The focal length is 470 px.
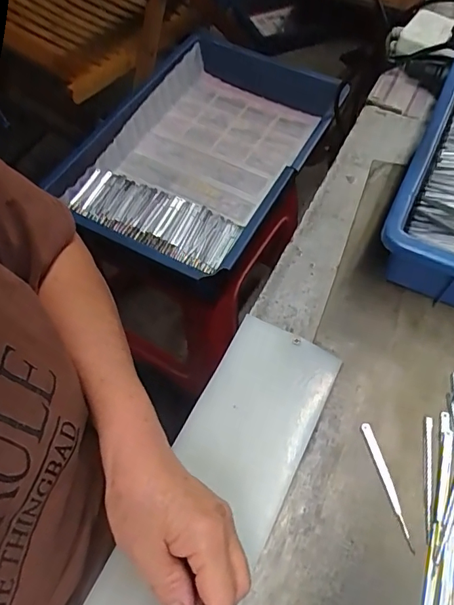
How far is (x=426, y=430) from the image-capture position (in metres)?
0.377

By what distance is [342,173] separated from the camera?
50.1cm

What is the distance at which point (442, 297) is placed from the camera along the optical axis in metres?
0.416

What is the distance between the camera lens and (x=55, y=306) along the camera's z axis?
12.72 inches

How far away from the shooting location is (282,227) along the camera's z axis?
82.9 cm

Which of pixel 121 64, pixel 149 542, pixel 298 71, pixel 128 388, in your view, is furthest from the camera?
pixel 121 64

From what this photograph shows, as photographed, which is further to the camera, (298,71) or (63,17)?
(63,17)

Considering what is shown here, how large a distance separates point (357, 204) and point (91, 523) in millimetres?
379

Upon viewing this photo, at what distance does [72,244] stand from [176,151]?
408 millimetres

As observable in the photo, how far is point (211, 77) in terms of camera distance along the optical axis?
787mm

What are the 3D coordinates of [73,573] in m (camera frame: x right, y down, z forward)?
(-0.106, 0.187, 0.323)

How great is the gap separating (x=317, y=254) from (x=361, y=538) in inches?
9.64

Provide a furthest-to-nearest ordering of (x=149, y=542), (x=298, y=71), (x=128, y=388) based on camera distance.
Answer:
(x=298, y=71), (x=128, y=388), (x=149, y=542)

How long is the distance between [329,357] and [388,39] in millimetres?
428

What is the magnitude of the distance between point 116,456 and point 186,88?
649 millimetres

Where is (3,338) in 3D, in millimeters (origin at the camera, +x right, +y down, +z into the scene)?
(-120, 20, 252)

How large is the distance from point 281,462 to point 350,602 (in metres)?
0.102

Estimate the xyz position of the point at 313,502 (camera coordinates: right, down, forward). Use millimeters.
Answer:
(65, 151, 353)

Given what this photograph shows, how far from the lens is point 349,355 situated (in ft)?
1.327

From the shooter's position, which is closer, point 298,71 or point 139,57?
point 298,71

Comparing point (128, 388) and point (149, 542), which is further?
point (128, 388)

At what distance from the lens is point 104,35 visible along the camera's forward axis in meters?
1.085

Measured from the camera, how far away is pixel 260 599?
1.057ft
